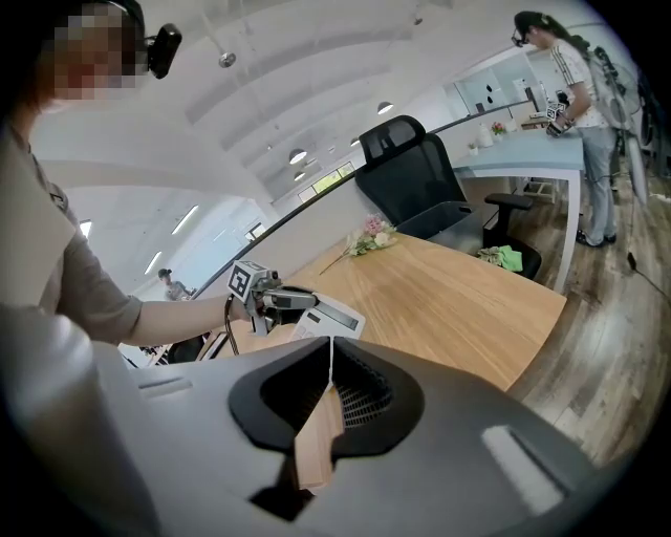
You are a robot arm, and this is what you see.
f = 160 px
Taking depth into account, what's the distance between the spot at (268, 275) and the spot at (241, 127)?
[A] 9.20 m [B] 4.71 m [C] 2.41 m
[B]
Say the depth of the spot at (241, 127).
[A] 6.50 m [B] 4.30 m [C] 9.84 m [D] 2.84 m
[D]
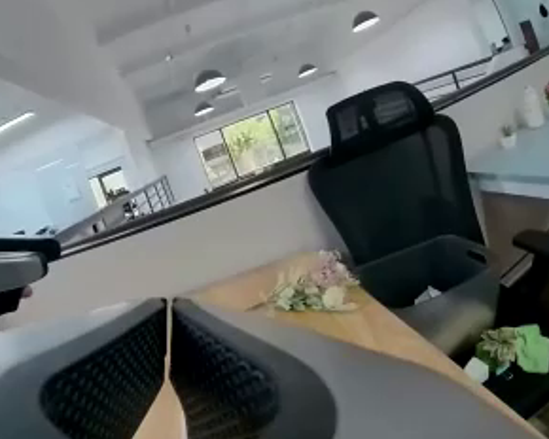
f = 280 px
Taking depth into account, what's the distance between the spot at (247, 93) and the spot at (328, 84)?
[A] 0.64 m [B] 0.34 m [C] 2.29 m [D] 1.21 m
[C]
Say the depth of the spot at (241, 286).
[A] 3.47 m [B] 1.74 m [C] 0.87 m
[C]
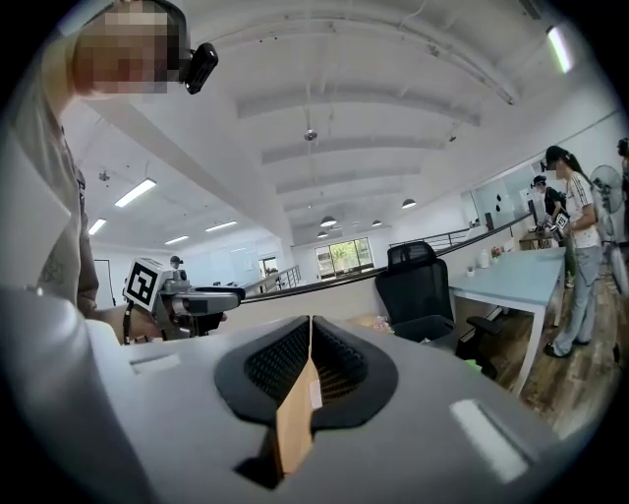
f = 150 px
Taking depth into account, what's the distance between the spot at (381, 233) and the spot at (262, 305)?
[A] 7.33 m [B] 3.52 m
[A]
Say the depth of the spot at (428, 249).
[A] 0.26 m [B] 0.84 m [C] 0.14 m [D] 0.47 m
[B]
